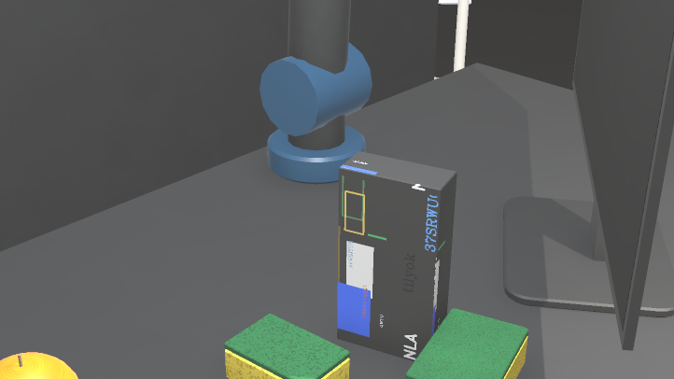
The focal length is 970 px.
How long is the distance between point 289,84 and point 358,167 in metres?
0.348

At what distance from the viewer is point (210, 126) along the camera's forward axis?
1319mm

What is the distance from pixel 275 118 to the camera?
46.09 inches

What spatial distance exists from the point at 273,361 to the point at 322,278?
0.642ft

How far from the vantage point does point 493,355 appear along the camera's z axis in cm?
80.9

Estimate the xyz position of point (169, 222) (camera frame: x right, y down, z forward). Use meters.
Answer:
(-0.188, 0.037, 1.086)

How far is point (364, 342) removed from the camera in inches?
34.51

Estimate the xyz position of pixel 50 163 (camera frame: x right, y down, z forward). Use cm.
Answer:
(-34.0, -3.1, 115.0)

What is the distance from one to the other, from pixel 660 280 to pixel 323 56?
44.6 cm

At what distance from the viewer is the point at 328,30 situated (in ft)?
3.642

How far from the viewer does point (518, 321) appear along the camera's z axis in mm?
918

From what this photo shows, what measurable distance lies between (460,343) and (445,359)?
28 millimetres

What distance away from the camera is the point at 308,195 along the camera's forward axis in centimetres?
114.8

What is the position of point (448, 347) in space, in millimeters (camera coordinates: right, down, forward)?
(94, 134, 818)

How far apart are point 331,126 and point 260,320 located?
0.378 metres

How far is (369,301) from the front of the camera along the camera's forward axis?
0.855 meters

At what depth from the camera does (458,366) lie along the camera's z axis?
2.608ft

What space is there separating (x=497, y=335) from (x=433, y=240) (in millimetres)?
108
